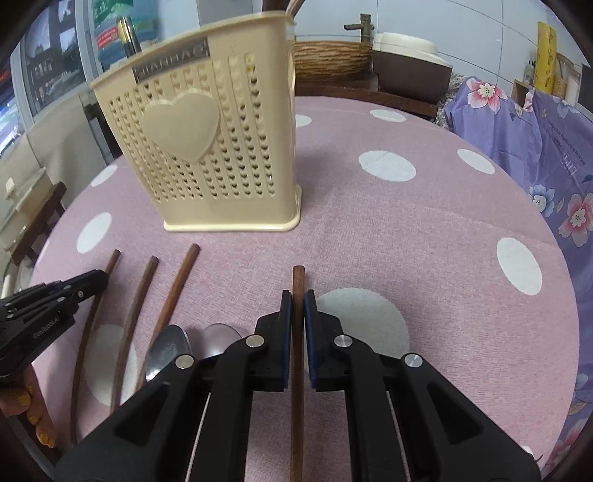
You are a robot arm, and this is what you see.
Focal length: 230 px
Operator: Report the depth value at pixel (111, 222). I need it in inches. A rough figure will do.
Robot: 9 inches
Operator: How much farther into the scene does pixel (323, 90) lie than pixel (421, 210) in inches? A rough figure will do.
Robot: 14 inches
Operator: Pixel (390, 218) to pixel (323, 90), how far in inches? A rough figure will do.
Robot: 22 inches
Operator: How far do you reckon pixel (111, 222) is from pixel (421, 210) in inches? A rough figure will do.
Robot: 14 inches
